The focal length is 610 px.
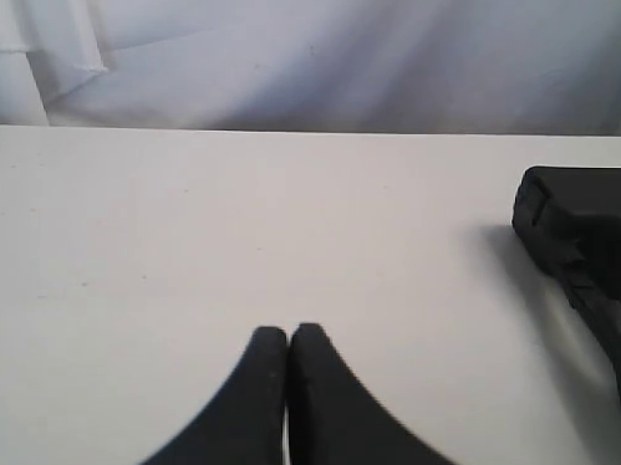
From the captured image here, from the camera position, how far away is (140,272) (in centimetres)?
45.6

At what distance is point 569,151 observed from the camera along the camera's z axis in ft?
2.179

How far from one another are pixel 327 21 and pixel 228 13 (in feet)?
0.419

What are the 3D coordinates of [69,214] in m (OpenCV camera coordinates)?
(-0.209, -0.016, 0.524)

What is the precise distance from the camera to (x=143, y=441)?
32.8cm

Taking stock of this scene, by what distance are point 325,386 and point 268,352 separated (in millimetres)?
14

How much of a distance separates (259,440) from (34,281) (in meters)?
0.418

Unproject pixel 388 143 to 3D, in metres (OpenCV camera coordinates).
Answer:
(0.085, -0.097, 0.673)

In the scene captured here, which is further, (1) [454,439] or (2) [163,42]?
(2) [163,42]

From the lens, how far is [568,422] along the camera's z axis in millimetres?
352

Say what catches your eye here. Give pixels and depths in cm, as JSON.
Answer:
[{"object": "case", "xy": [616, 270], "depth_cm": 42.0}]

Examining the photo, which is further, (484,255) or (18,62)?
(18,62)

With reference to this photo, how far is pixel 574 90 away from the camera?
0.876 metres

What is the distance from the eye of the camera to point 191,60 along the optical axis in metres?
0.808

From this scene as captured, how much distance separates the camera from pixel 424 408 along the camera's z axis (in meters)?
0.355

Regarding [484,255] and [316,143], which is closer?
[484,255]

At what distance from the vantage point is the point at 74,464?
31.5 cm

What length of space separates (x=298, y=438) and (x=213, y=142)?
0.588 metres
